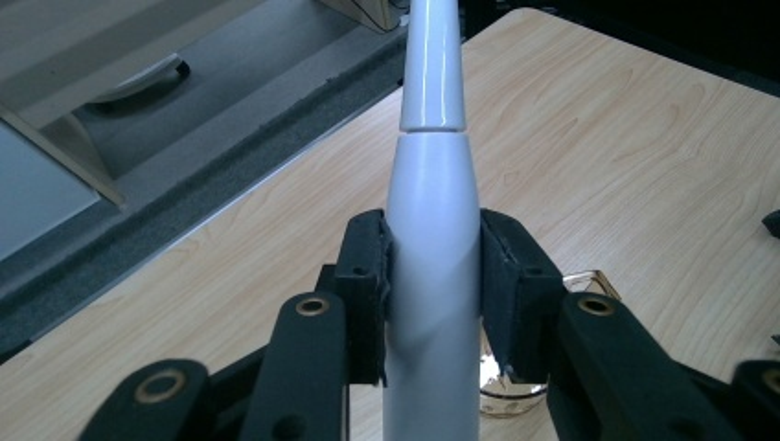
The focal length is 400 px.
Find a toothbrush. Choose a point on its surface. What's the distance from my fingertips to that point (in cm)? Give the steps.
Where the fingertips would meet: pixel (424, 247), depth ~ 11.4 cm
Toothbrush: pixel (433, 256), depth ~ 9.0 cm
Ahead = object depth - fingertip depth = 9.0 - 11.4 = -2.4 cm
Right of the fingertips ~ 0.0 cm
Down from the fingertips ~ 0.1 cm
Distance = sqrt(ahead**2 + right**2 + down**2) = sqrt((-2.4)**2 + 0.0**2 + 0.1**2) = 2.4 cm
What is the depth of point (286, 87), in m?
1.478
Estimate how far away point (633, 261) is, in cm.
31.1
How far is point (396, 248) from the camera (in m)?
0.093
